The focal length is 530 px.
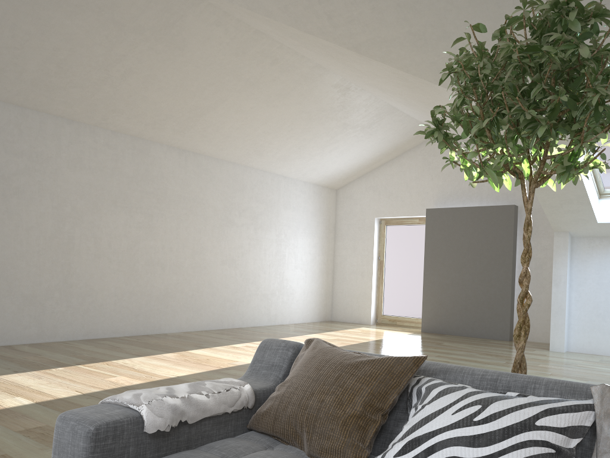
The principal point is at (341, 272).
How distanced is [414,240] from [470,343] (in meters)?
2.81

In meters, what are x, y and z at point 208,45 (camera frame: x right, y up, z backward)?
(-1.50, 2.58, -5.98)

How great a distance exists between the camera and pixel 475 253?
904 cm

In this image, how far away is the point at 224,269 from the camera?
8.73 meters

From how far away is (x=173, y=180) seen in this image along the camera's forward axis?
7863 mm

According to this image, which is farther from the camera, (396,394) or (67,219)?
(67,219)

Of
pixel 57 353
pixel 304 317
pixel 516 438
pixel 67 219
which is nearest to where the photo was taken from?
pixel 516 438

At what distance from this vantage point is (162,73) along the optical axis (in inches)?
246

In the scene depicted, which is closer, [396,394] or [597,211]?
[396,394]

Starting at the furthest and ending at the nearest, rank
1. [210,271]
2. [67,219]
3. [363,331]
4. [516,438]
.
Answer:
[363,331] → [210,271] → [67,219] → [516,438]

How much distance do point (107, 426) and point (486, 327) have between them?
8083 millimetres

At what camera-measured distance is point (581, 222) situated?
7.19m

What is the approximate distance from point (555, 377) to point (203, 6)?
5.27 metres

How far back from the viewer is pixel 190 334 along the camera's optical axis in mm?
7861

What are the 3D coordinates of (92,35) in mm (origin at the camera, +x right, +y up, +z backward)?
(-2544, 2424, -5403)

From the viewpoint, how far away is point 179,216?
314 inches

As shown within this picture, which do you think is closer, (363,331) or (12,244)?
(12,244)

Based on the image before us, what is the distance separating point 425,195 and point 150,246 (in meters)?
5.06

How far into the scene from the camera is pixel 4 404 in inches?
140

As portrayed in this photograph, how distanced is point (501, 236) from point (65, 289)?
6541 mm

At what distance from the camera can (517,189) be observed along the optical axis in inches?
353

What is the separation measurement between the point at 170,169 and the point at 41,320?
276 centimetres

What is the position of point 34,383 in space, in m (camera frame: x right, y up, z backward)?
(-2.45, -0.88, -4.22)
